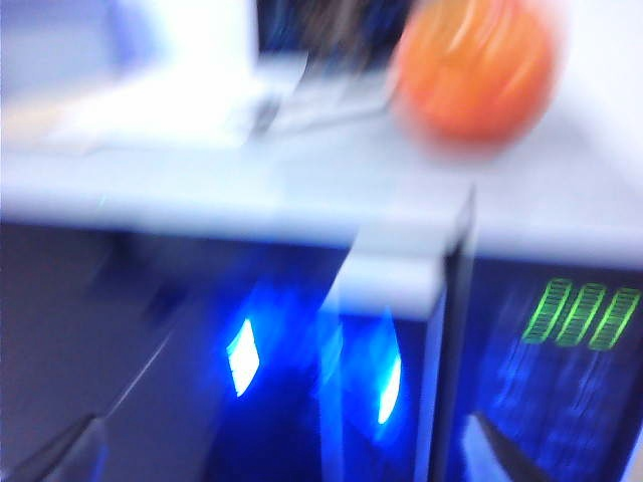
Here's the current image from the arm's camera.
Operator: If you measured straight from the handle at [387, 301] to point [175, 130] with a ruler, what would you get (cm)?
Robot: 21.0cm
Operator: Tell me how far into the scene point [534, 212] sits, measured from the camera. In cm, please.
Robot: 18.0cm
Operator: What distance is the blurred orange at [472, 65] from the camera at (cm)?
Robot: 18.8cm
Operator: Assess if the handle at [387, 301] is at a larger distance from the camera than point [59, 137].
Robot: no
